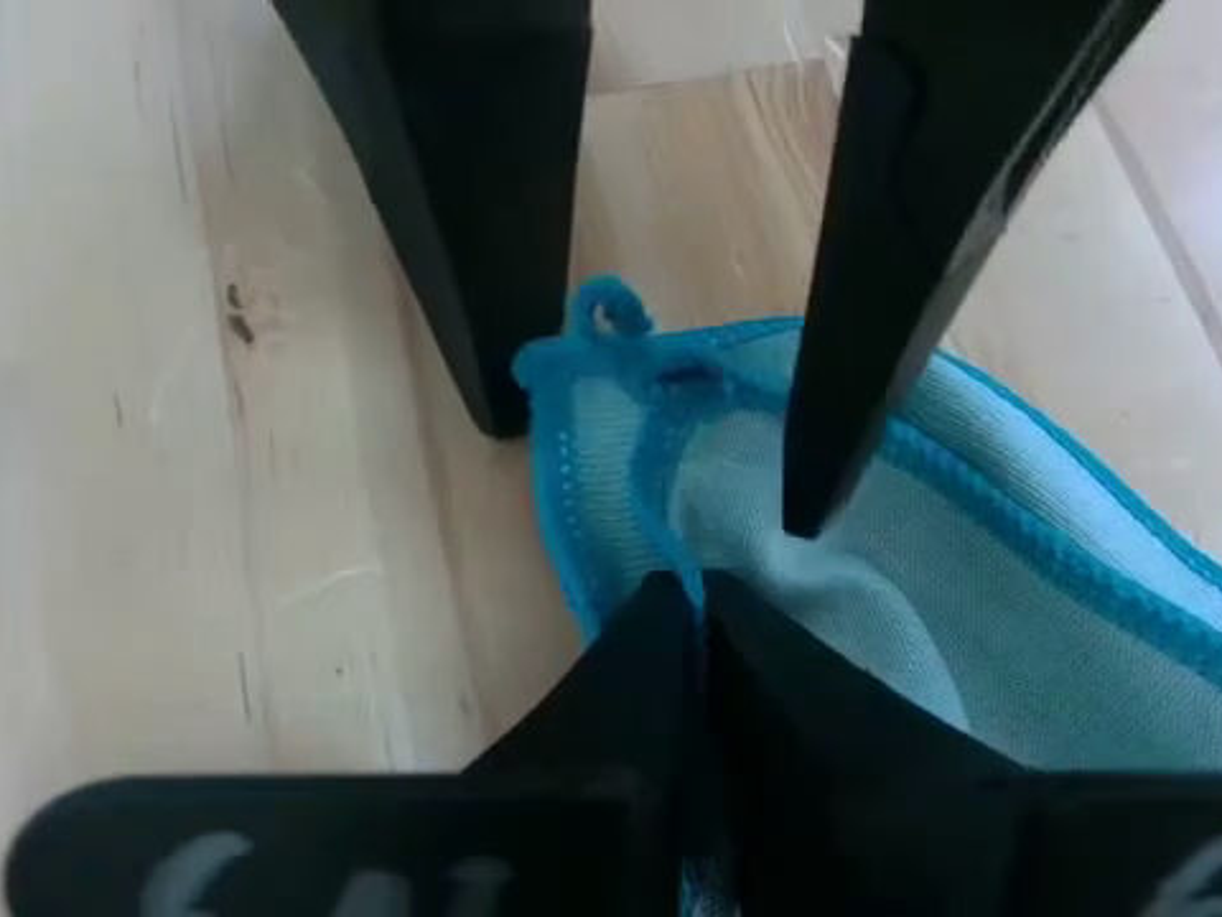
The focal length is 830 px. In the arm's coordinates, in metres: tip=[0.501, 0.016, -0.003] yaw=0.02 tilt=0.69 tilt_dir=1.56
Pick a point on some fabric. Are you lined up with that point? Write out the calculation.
Fabric: pixel (999, 584)
Spot straight below the gripper: (684, 610)
Error right in the picture ≈ 0.043 m
Error up in the picture ≈ 0.004 m
Picture right, in the arm's axes = (cos(yaw), sin(yaw)) = (cos(0.02), sin(0.02)) = (1.000, 0.020)
Picture up, in the arm's axes = (-sin(yaw), cos(yaw)) = (-0.020, 1.000)
Move = error right × picture right + error up × picture up = 0.043 × (1.000, 0.020) + 0.004 × (-0.020, 1.000) = (0.043, 0.005) m
Target = tip + move = (0.501, 0.016) + (0.043, 0.005) = (0.544, 0.021) m
Distance to move = √(0.043² + 0.005²) = 0.043 m
Lined up (within 0.02 m)? 0.043 ≥ 0.02, so no
